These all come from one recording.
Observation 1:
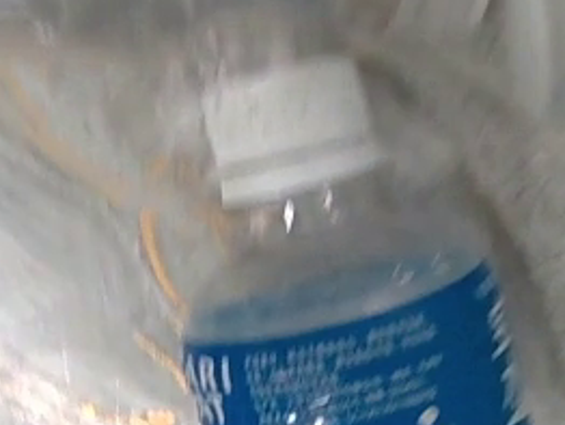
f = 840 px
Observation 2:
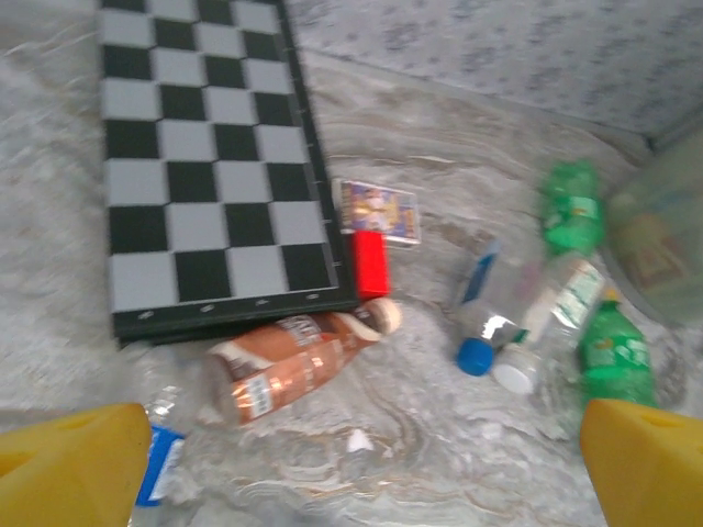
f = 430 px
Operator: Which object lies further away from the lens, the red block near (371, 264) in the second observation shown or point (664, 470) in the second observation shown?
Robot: The red block near (371, 264) in the second observation shown
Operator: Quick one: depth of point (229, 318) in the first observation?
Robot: 0.150 m
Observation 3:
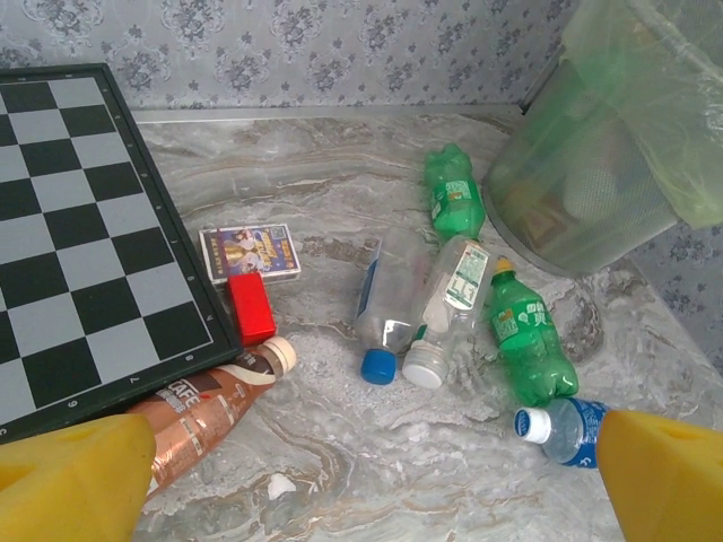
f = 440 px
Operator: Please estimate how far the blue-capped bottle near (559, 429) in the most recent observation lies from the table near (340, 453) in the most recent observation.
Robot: 0.205 m
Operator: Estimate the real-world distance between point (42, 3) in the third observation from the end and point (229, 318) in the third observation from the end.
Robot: 0.090 m
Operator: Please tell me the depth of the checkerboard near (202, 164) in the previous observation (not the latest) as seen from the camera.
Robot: 0.349 m
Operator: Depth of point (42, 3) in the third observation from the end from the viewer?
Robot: 0.197 m
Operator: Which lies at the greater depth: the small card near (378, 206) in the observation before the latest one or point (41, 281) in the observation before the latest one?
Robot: The small card near (378, 206) in the observation before the latest one
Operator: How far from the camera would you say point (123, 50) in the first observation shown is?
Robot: 0.197 m
